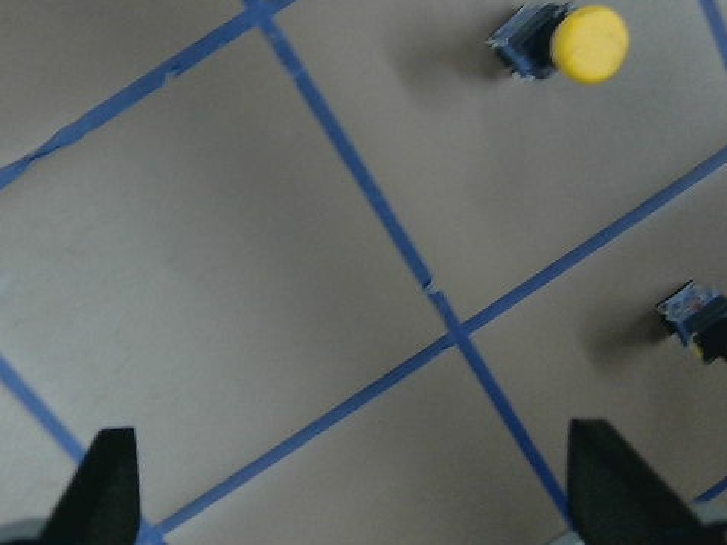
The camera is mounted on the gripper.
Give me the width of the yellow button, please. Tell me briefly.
To fit around the yellow button, the fingers should spread 1.5 inches.
